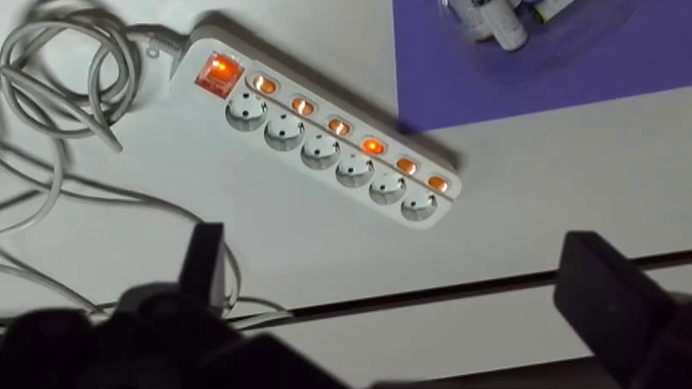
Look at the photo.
Operator: what depth is the spot at pixel <344, 206> at
[A] 1.423 meters
[B] 0.341 meters
[C] 0.697 meters
[D] 2.906 meters
Robot: C
Operator: Depth-wise, the spot at pixel <639, 53> or the spot at pixel <656, 378>: which comes first?
[A] the spot at pixel <639, 53>
[B] the spot at pixel <656, 378>
Robot: B
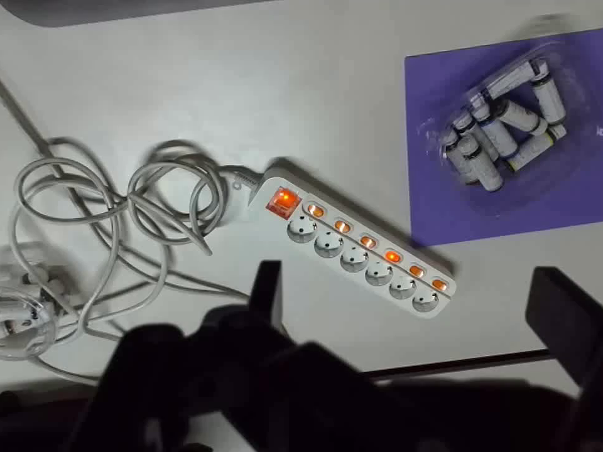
Operator: what depth is the spot at pixel <362, 319> at
[A] 0.478 meters
[B] 0.712 meters
Robot: B
